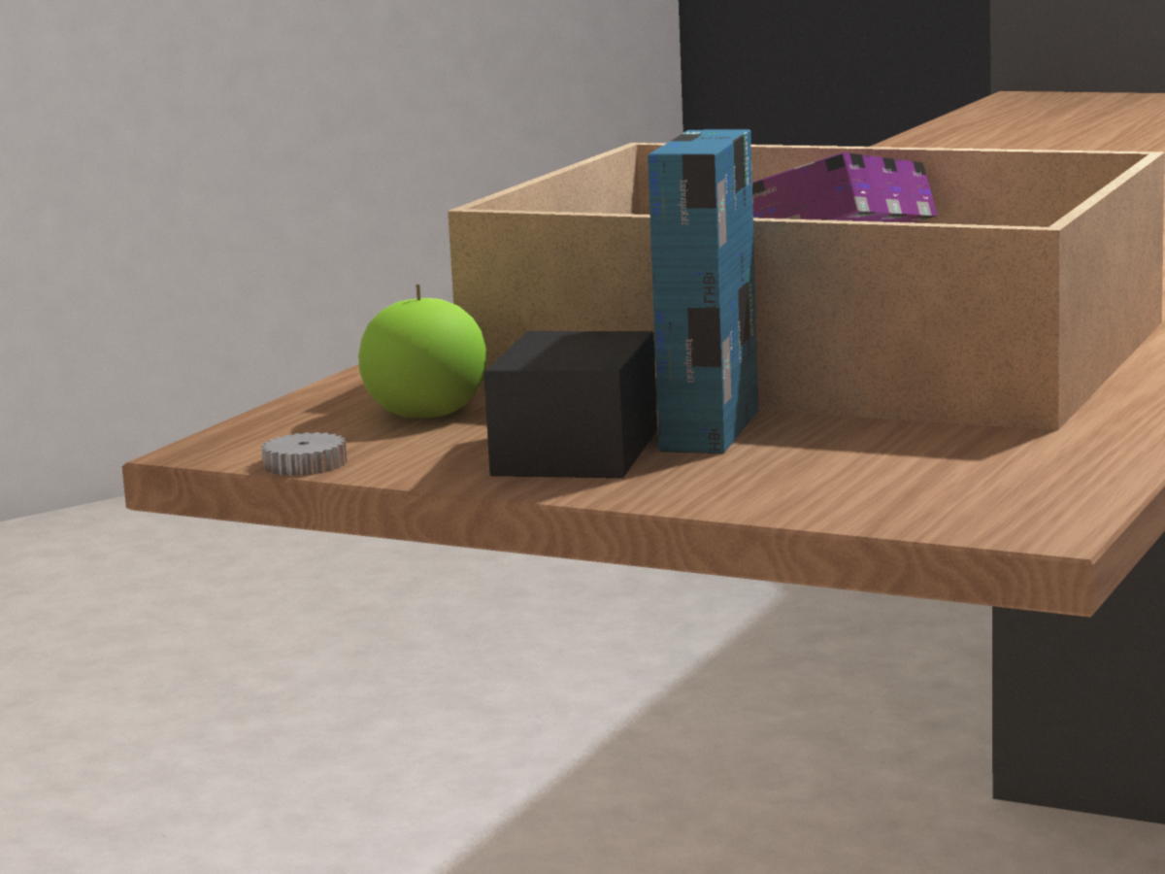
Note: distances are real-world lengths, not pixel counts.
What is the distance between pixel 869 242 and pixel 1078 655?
1.755 m

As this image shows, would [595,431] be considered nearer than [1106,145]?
Yes

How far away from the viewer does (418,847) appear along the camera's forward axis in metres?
3.140

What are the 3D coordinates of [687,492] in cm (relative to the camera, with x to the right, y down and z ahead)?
(5.8, 3.1, 134.1)

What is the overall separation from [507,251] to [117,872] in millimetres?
1783

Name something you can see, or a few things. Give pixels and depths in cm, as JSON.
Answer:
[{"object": "box", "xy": [847, 191], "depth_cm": 155.5}]

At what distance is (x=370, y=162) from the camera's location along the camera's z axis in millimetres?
4984

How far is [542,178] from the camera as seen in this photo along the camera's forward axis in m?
1.680

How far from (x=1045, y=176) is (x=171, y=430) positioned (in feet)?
11.033

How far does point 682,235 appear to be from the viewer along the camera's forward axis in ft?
4.550

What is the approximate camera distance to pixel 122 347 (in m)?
4.756

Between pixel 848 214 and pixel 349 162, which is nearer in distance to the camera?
pixel 848 214

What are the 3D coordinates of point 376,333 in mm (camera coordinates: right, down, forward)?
(-128, -64, 1500)

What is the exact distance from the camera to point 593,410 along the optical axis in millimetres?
1367

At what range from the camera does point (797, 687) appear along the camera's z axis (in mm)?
3632

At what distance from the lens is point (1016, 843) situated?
306.8 cm

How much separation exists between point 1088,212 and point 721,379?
25.6 centimetres

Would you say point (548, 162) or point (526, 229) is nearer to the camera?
point (526, 229)
